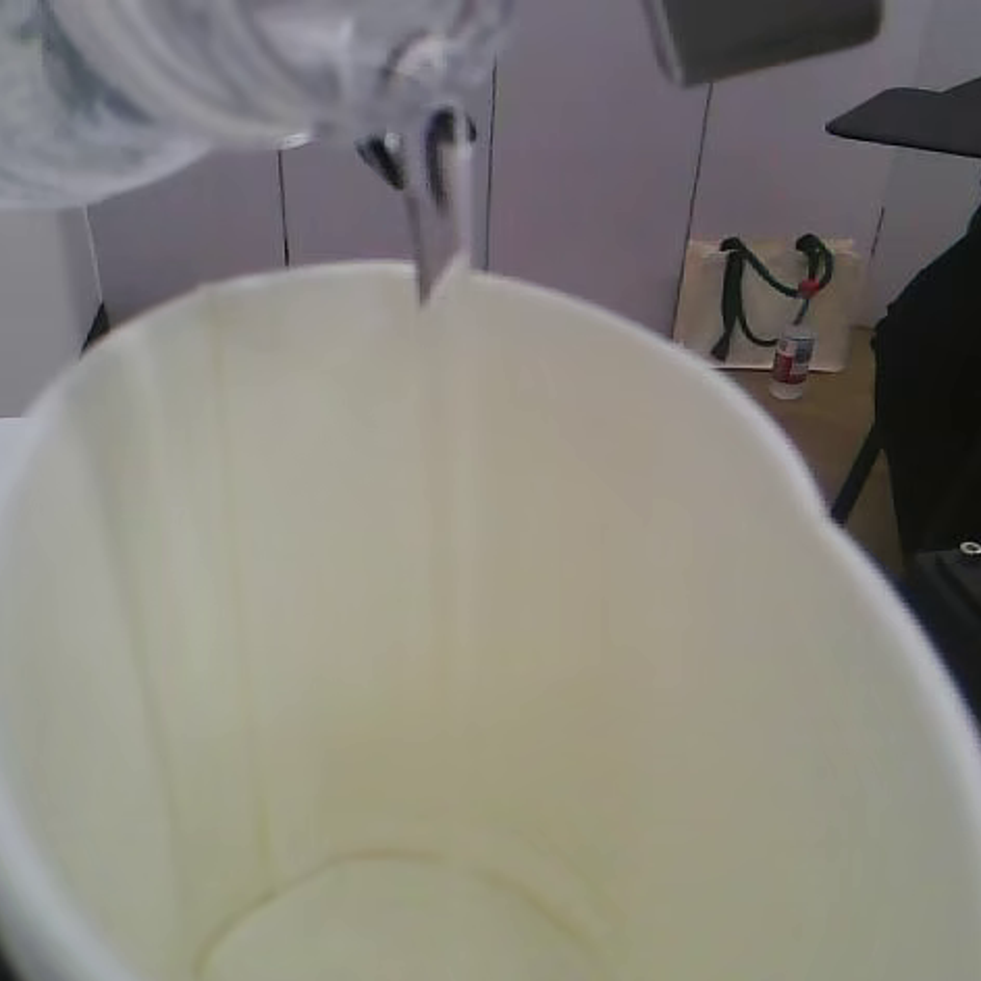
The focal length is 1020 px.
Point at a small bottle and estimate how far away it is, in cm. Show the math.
Position in the image: (794, 348)
Edge pixels: (784, 400), (799, 325)
Size in pixels = √((799 − 784)² + (400 − 325)²) = 76 px
Actual size ≈ 15.0 cm
Depth = focal length × actual size ÷ size in pixels = 1020 × 15.0 ÷ 76 = 201.3 cm
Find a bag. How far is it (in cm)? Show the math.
Position in the image: (711, 333)
Edge pixels: (681, 299), (856, 304)
Size in pixels = √((856 − 681)² + (304 − 299)²) = 175 px
Actual size ≈ 33.4 cm
Depth = focal length × actual size ÷ size in pixels = 1020 × 33.4 ÷ 175 = 194.7 cm
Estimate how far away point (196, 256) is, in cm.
201.0
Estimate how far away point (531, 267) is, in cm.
205.6
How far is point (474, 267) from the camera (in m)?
2.046
